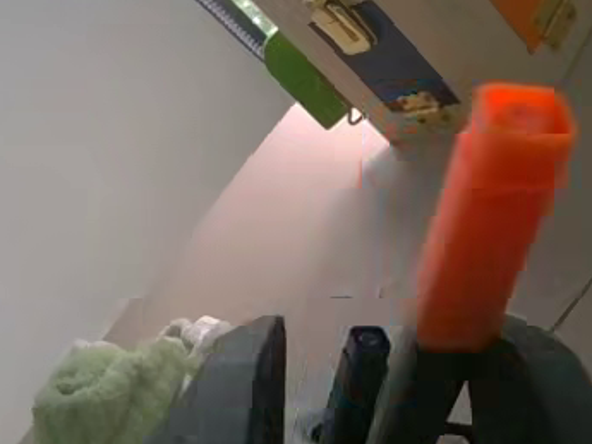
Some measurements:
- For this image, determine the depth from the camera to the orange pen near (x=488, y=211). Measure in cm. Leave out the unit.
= 6.3
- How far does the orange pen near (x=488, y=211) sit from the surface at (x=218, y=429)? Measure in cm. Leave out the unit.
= 3.4
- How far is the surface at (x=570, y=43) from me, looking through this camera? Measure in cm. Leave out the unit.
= 31.1
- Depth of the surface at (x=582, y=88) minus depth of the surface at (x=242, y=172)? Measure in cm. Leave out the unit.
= -28.0
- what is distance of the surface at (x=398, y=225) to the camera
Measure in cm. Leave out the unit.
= 33.6
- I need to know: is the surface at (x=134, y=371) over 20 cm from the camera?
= Yes.
